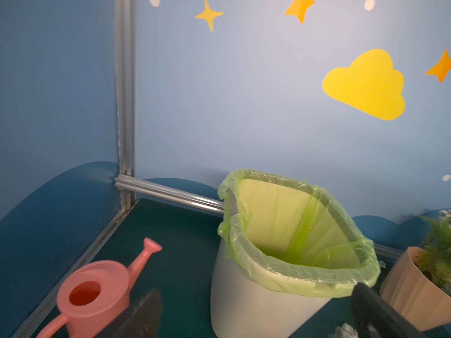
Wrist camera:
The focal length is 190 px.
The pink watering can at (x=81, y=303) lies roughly 37.9 cm from the fingertips.
